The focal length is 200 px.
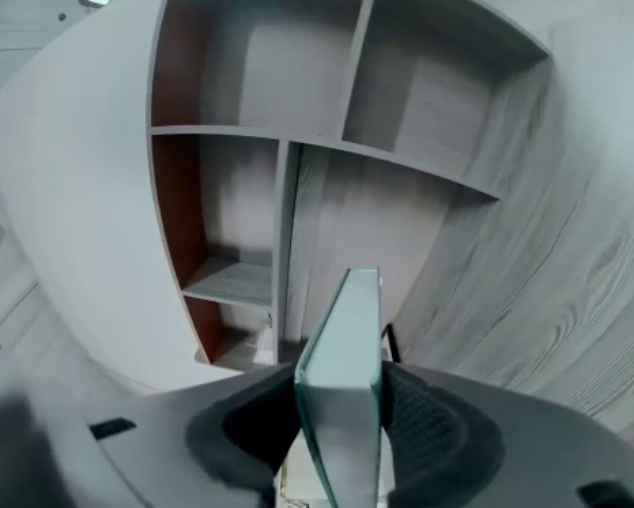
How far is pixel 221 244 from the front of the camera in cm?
49.1

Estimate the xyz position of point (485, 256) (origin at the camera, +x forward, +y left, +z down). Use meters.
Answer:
(0.276, -0.279, 0.001)

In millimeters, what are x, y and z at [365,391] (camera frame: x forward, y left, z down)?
(72, -18, 56)

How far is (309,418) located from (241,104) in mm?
449

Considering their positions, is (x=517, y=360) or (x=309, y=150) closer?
(x=517, y=360)

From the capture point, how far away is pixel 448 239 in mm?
388

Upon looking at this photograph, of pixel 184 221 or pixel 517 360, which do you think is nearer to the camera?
pixel 517 360

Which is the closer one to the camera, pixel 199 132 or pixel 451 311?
pixel 199 132

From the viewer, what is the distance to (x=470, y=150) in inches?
12.84

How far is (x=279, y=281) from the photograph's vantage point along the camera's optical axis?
383mm

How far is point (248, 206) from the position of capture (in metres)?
0.434

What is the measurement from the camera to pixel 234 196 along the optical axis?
425 millimetres

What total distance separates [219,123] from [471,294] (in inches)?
21.94

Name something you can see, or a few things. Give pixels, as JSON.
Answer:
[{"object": "book", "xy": [346, 383]}]

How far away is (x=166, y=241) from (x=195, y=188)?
12.8 cm

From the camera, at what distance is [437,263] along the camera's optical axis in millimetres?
414

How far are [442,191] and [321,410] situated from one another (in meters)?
0.450

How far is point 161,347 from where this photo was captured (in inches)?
31.77
